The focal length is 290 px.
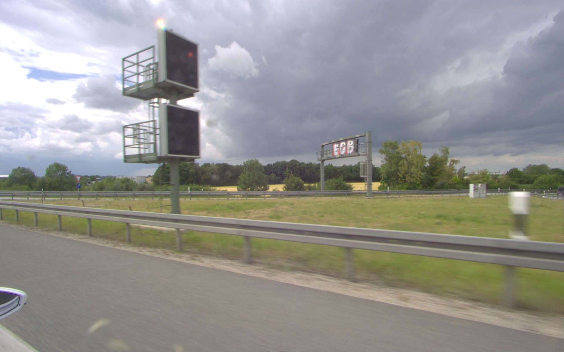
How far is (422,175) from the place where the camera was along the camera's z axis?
5209cm

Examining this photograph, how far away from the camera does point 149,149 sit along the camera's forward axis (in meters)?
10.8

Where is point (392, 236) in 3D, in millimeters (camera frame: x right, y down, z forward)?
(3311, 1607, 8679)

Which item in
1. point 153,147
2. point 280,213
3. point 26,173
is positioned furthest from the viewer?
point 26,173

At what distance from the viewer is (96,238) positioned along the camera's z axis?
8.28m

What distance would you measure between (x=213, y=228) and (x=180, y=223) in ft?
3.40

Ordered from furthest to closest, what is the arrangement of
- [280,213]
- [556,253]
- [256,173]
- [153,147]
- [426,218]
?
[256,173] → [280,213] → [426,218] → [153,147] → [556,253]

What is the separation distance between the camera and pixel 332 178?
4701cm

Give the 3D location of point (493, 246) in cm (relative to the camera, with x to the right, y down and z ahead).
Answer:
(547, 162, 747)

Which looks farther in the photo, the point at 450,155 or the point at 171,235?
the point at 450,155

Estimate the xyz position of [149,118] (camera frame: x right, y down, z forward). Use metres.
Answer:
(-5.03, -2.26, 10.88)

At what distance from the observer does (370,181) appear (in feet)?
110

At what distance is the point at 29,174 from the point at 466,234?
2641 inches

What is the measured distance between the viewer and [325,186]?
46724 millimetres

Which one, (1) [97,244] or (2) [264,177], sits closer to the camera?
(1) [97,244]

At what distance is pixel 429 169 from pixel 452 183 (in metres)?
9.18

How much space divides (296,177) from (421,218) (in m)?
32.1

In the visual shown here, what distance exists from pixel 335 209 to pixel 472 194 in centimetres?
3201

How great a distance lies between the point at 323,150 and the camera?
42242mm

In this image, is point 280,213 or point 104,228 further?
point 280,213

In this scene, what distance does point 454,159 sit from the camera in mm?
70093

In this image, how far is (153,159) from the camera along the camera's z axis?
932 cm

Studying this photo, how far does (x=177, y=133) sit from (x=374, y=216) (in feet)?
30.9
